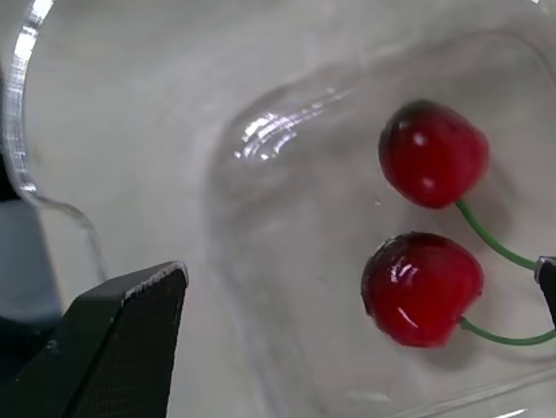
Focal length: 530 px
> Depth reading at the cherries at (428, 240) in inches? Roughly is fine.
6 inches
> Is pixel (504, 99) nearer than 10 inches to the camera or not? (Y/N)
Y
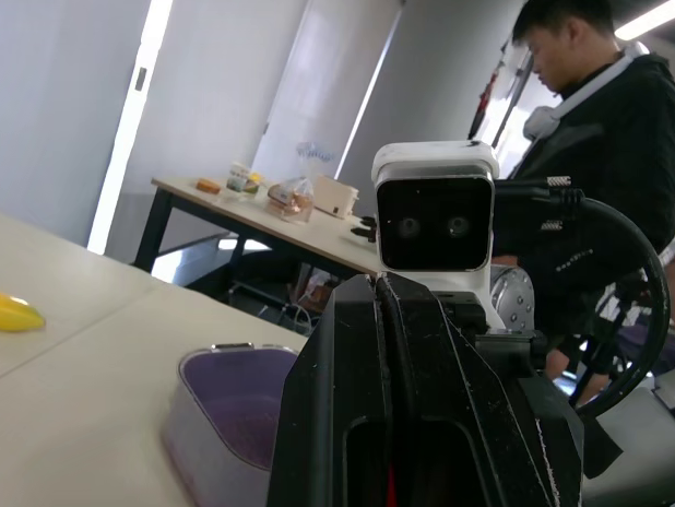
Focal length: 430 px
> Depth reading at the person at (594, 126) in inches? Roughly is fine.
35 inches
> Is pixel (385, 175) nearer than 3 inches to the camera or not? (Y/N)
N
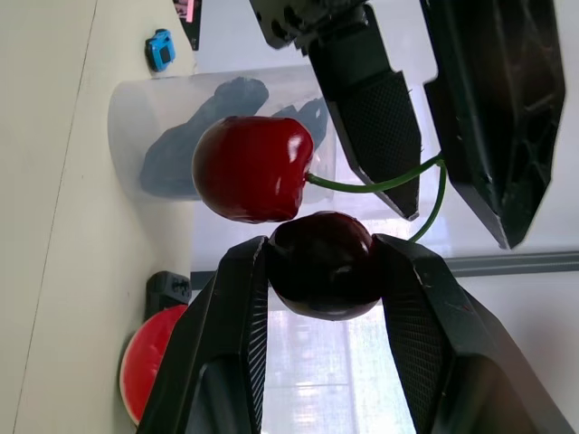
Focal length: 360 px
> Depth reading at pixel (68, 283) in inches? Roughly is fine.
12 inches
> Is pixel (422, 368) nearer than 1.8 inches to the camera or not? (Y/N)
N
